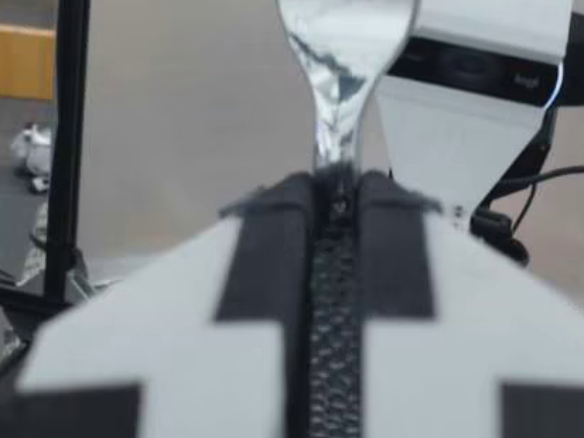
hey which is further back, pixel (45, 109) or pixel (17, 283) -> pixel (45, 109)
Taking depth into account, what's the distance between pixel (17, 283) and pixel (173, 161)? In millimetres, please. -> 181
Quick one: depth of pixel (61, 286)? In millimetres, please. -> 794
depth from camera for pixel (62, 43)
In millimetres, please. -> 716
